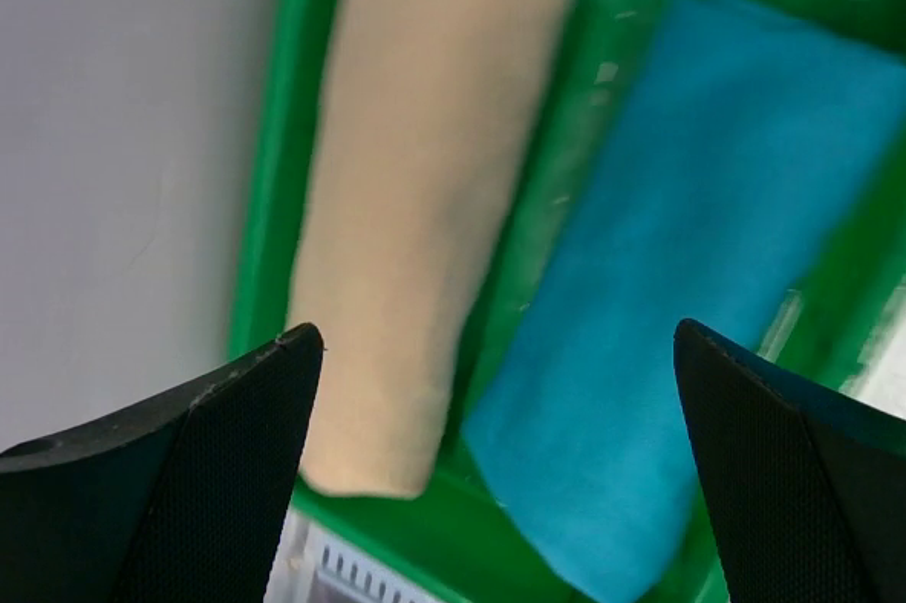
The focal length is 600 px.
[request] fingertips to the teal t-shirt at pixel (720, 268), forward component along the gripper's axis only? Measure in centimetres.
[reply] approximately 4.7 cm
[request] For alignment with the teal t-shirt at pixel (720, 268), what lateral step should the arm take? Measure in centimetres.
[reply] right: 7.8 cm
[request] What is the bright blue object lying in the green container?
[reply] It looks like a folded piece of blue cloth.
[request] how far the spot at pixel (458, 542) from gripper fingers
Measure in centimetres.
[reply] approximately 19.5 cm
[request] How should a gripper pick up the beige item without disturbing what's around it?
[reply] Pinch it gently and lift it straight up, keeping clear of the green walls beside it.
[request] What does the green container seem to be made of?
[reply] Shiny plastic
